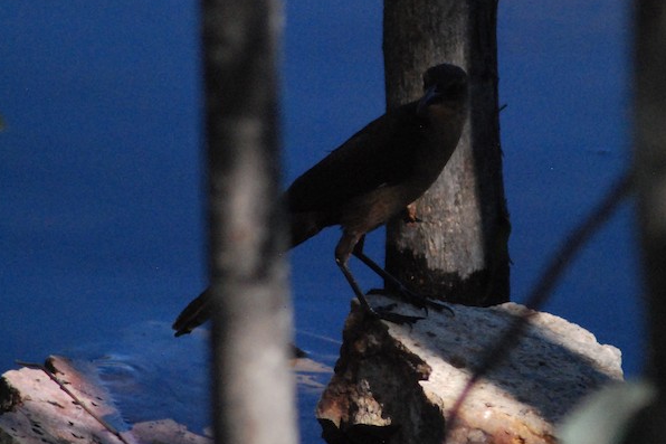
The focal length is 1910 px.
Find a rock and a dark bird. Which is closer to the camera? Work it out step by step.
Rock: at (484, 434), depth ≈ 131.2 cm
Dark bird: at (372, 181), depth ≈ 145.6 cm
Comparison: 131.2 < 145.6
Closer: rock
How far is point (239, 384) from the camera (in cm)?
71.0
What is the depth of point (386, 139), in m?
1.461
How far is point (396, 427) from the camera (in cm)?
138.1
